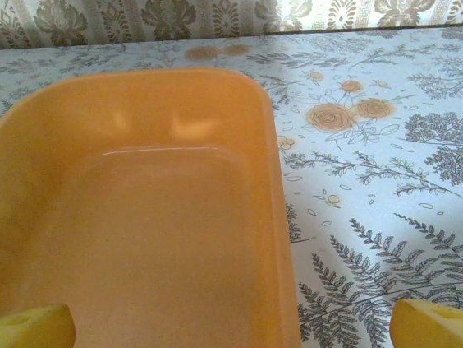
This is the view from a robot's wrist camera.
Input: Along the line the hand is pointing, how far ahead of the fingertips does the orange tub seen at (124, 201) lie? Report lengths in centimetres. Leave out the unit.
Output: 13
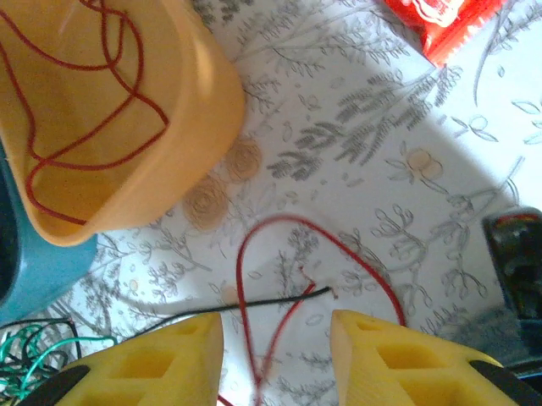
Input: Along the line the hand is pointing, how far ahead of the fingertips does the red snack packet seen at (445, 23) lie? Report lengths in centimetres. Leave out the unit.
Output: 10
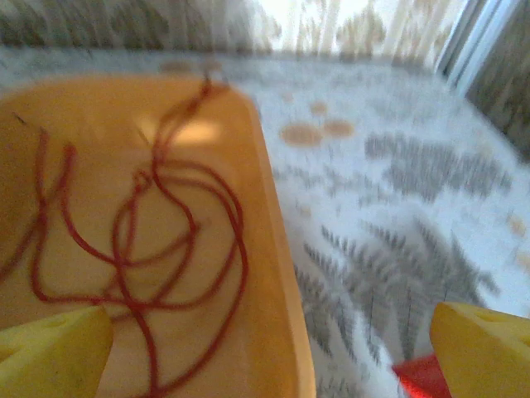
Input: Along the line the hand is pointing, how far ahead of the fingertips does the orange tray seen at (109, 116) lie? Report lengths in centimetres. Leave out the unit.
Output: 16
